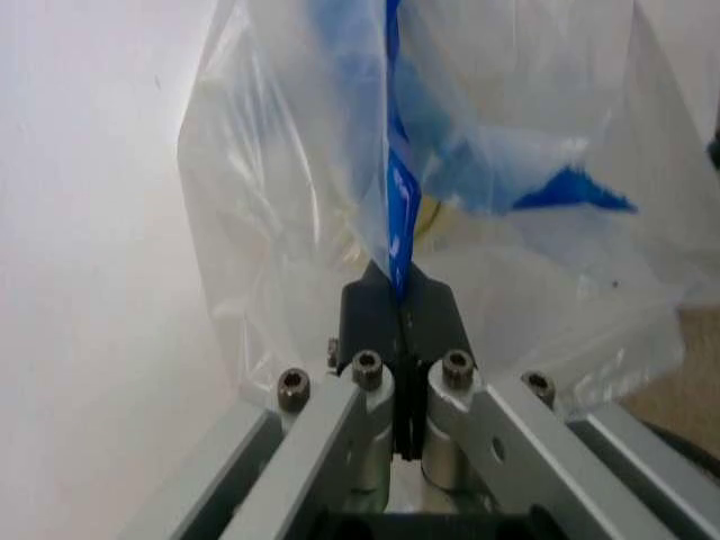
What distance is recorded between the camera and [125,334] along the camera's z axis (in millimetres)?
324

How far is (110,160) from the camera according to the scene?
0.295 meters

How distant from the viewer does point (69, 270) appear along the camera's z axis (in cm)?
31.0

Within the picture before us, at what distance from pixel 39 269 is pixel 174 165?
13.1 cm

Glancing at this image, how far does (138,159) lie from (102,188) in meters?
0.035

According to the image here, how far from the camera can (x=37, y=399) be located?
320 mm

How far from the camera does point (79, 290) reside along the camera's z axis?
316mm

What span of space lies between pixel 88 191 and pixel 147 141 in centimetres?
5.9

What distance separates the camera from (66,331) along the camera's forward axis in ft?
1.046

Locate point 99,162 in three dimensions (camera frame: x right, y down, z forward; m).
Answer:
(-0.212, -0.067, 0.293)

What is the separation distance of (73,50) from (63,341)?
7.29 inches

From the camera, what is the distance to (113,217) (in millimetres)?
309

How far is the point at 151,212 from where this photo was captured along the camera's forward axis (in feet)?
1.027

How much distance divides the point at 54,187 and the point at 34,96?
0.052 meters

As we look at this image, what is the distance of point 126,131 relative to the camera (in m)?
0.292

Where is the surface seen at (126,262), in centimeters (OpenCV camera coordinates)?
(-20.7, -0.7, 32.0)

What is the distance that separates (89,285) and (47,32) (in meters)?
0.151

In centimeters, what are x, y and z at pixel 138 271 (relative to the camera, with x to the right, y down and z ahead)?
(-19.6, -0.1, 32.0)
